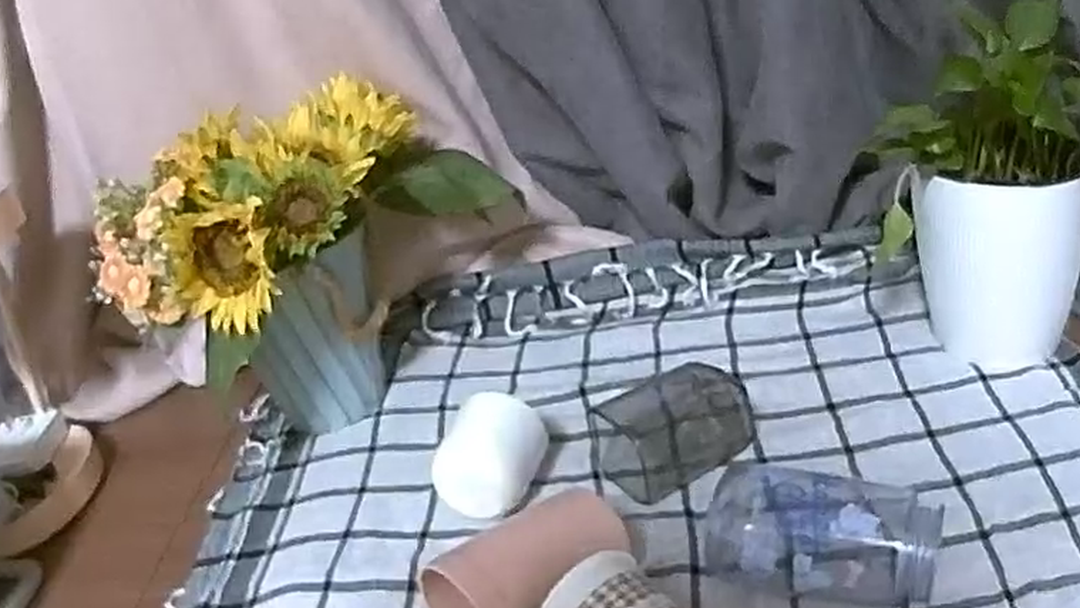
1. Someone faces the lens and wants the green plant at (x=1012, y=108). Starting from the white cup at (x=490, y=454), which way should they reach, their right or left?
left
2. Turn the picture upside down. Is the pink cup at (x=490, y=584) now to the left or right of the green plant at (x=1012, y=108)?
right
